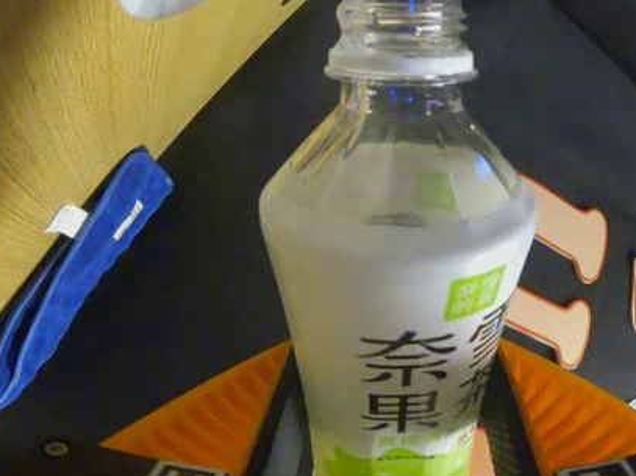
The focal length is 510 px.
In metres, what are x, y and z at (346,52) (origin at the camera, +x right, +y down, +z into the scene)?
(0.005, -0.040, 0.089)

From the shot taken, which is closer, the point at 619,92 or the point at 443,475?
the point at 443,475

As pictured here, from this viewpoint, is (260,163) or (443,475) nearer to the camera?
(443,475)

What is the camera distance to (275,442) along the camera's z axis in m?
0.106

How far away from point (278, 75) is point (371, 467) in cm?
64.6

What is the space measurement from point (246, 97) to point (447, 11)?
61.9 centimetres

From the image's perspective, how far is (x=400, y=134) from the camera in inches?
3.62

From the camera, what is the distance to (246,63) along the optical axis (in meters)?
0.667

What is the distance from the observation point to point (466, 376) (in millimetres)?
110

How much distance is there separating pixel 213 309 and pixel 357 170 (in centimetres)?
53.6

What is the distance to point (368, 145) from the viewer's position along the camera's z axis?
93mm

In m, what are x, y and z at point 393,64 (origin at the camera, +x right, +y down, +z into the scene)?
(0.013, -0.035, 0.085)

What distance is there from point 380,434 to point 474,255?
0.212 ft

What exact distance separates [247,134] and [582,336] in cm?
64.6

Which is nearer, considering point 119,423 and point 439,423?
point 439,423

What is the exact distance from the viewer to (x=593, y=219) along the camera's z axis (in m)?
0.806

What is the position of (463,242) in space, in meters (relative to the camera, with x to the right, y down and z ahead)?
(0.025, 0.002, 0.086)

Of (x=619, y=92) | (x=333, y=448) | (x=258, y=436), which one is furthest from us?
(x=619, y=92)

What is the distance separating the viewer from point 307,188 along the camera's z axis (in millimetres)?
96

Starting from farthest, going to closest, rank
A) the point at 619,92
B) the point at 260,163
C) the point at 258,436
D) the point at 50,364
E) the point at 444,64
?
the point at 619,92
the point at 260,163
the point at 50,364
the point at 258,436
the point at 444,64

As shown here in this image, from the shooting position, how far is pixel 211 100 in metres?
0.652

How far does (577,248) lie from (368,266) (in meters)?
0.810

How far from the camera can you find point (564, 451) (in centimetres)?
8.8
